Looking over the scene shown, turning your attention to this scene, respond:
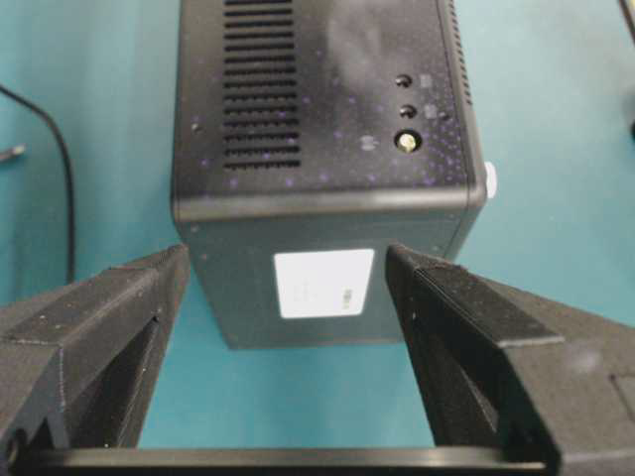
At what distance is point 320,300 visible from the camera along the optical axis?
324 millimetres

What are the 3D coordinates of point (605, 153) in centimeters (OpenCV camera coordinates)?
(23.4, -6.3, 49.2)

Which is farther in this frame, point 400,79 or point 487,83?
point 487,83

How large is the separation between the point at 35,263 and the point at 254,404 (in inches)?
7.30

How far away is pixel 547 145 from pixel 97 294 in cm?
44.9

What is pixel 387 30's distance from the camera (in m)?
0.272

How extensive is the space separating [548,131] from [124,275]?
0.446 metres

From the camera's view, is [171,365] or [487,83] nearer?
[171,365]

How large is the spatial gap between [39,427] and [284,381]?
32.4cm

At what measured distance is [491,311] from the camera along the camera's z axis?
0.110 meters

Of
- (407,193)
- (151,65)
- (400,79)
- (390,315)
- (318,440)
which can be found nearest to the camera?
(407,193)

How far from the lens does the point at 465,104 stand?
25.7 centimetres

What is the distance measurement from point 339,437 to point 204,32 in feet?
0.821

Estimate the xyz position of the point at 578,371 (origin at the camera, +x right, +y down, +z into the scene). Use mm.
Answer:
(39, 20, 91)

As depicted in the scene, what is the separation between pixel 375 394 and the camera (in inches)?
15.74

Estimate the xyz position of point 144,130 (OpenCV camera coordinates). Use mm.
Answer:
(-127, -81, 496)

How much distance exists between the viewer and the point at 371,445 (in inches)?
15.42

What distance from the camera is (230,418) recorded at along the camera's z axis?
1.288 ft

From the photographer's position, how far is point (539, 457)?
0.286 feet

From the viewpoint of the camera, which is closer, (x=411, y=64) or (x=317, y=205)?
(x=317, y=205)

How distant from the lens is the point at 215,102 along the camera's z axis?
0.256 m

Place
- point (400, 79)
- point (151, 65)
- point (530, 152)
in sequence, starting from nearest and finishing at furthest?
point (400, 79)
point (530, 152)
point (151, 65)

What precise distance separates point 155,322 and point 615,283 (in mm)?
390
